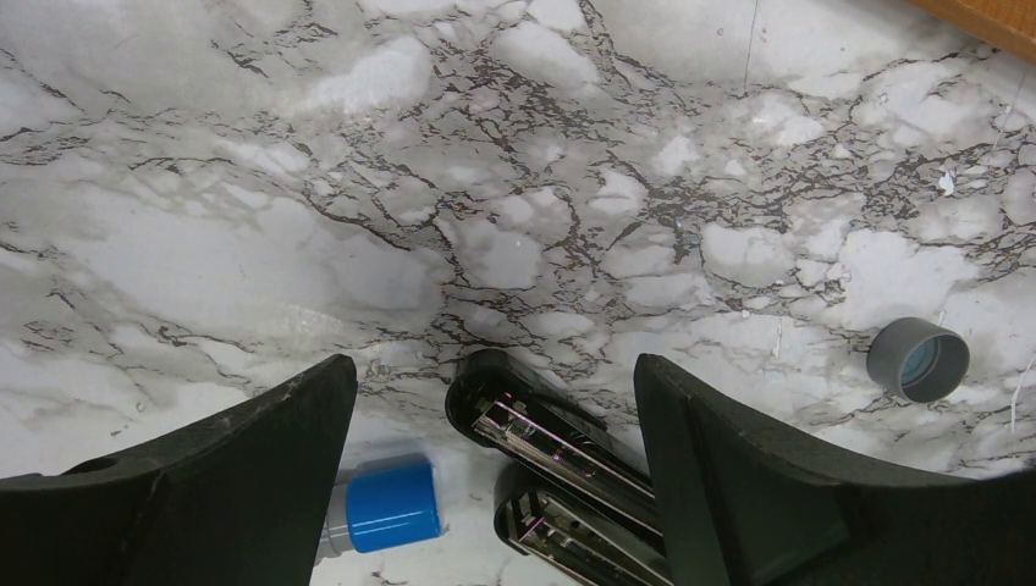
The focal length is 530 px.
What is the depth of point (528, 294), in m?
0.193
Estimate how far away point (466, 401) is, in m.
0.172
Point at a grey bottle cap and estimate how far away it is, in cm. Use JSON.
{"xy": [919, 357], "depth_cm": 22.2}
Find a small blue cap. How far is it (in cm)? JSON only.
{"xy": [390, 495], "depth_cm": 18.8}
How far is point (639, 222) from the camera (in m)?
0.191
